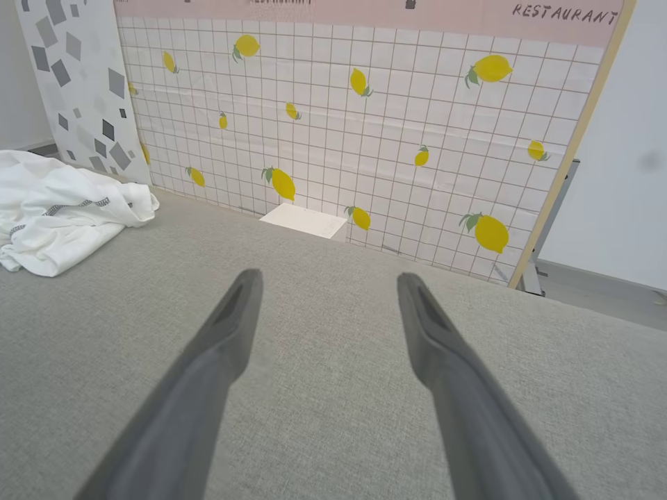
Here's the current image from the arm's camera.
* **distant one of the garment at [17, 211], point [415, 302]:** the garment at [17, 211]
* **distant one of point [338, 252], point [211, 72]:** point [211, 72]
* **distant one of point [294, 49], point [615, 435]:** point [294, 49]
* **distant one of point [552, 305], point [507, 190]:** point [507, 190]
* **true distance point [507, 190] to the garment at [17, 211]:** 35 inches
